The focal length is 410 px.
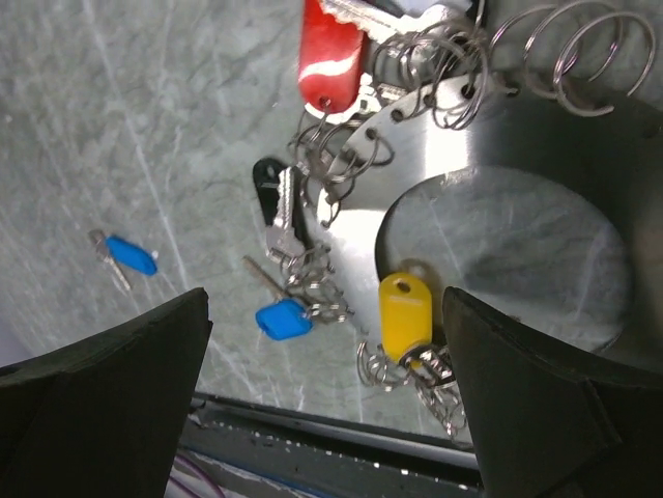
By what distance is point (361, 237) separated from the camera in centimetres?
17.0

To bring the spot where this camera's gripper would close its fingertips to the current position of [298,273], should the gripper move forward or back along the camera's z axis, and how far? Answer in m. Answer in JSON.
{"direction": "forward", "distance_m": 0.053}

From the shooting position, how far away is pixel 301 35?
13.0 cm

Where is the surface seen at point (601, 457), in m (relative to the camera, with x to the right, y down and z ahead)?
(0.040, 0.032, 0.061)

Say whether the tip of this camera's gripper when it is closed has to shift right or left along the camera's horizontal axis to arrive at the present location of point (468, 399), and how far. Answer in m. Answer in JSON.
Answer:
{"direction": "right", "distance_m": 0.045}

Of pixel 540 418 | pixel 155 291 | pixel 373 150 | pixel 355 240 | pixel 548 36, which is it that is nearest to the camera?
pixel 540 418

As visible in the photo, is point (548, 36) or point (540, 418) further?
point (548, 36)

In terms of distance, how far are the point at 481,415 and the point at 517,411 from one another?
0.084ft

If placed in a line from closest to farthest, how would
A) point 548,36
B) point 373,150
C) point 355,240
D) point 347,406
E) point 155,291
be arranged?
point 548,36 → point 373,150 → point 355,240 → point 347,406 → point 155,291

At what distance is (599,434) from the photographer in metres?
0.060

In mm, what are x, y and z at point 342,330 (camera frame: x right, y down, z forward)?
(2, 43, 208)

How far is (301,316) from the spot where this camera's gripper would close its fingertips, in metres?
0.069

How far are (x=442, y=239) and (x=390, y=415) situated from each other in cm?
12.3

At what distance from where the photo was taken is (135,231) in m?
0.269

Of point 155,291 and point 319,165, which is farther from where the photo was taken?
point 155,291

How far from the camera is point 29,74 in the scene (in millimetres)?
237

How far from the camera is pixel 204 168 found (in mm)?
199

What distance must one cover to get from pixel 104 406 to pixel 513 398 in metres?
0.089

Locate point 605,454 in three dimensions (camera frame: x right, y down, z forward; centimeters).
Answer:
(4.0, 3.1, 6.0)

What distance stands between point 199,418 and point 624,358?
1.214ft

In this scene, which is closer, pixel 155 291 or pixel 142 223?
pixel 142 223

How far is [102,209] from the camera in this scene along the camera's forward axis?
0.276 m

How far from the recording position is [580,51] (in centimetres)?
10.1

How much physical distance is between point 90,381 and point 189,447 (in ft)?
1.439

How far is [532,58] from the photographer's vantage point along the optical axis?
0.107 metres

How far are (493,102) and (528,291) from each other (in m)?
0.066

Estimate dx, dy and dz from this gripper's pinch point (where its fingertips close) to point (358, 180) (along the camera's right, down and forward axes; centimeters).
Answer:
(1.3, -4.4, 0.6)
